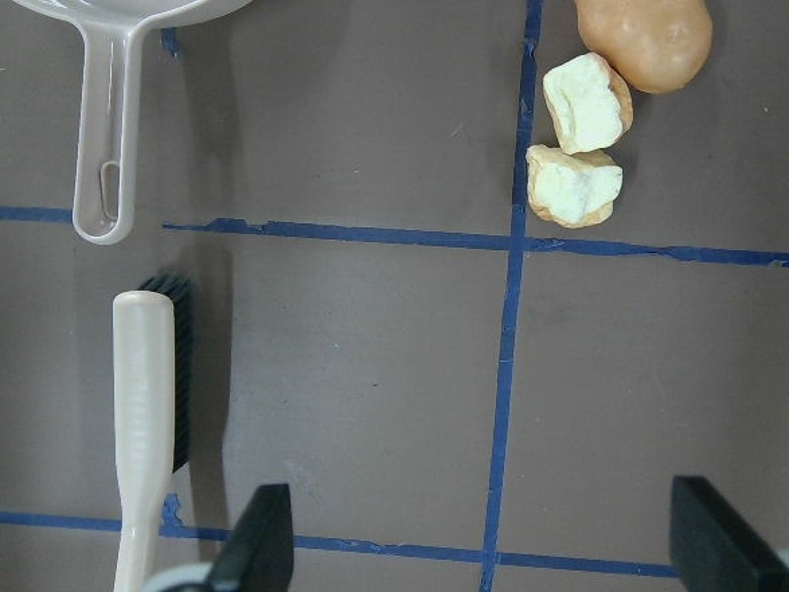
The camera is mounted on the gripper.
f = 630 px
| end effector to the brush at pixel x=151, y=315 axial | 24.0 centimeters |
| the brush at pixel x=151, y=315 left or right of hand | left |
